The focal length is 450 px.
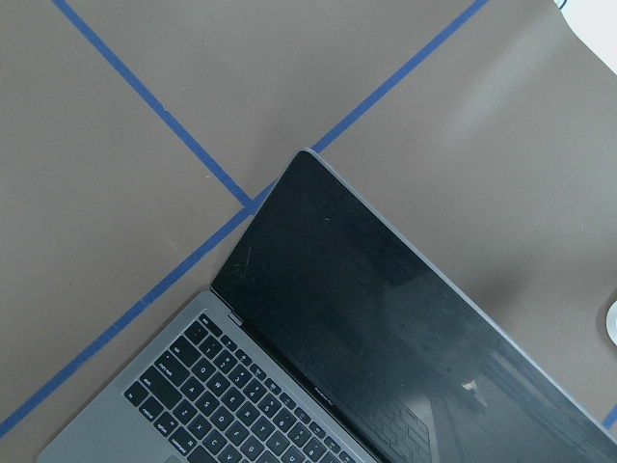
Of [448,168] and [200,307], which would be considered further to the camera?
[448,168]

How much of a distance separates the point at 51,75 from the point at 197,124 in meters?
0.15

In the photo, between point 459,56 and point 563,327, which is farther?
point 459,56

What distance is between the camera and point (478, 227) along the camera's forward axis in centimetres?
46.1

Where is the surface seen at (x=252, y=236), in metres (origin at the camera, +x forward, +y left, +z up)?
(0.350, 0.044, -0.003)

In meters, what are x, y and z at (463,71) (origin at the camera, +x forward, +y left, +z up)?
(0.484, -0.168, 0.175)

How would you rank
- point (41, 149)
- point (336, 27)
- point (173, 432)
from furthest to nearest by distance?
point (336, 27)
point (41, 149)
point (173, 432)

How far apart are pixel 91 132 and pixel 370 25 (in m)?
0.31

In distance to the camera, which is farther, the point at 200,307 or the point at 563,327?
the point at 563,327

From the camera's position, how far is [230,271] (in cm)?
39.4

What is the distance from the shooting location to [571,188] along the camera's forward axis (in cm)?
47.4

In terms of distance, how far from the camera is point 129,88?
0.46 meters

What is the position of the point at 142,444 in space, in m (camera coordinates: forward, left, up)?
(0.403, 0.150, -0.190)

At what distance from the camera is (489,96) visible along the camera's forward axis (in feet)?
1.58

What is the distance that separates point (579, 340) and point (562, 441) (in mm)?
203

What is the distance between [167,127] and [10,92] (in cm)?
16.0

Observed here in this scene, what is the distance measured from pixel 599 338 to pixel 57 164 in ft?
1.87

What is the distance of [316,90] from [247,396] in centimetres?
31.4

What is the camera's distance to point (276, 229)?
330 mm

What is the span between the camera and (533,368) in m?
0.27

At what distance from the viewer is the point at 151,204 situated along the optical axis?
441 millimetres

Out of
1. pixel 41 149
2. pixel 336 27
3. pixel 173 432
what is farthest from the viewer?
pixel 336 27

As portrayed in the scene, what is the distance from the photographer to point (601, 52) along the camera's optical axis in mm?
502
